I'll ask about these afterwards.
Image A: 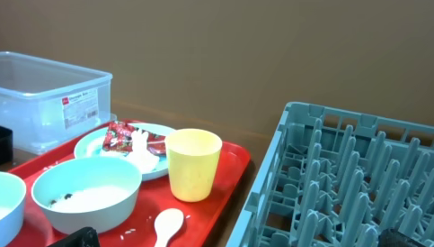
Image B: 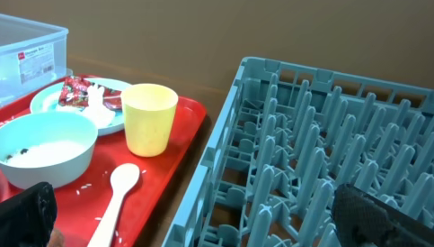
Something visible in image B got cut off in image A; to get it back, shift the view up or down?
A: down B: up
A: down
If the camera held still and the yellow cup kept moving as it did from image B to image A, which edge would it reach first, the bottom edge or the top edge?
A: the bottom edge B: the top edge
A: the bottom edge
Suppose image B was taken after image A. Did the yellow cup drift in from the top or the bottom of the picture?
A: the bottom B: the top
A: the bottom
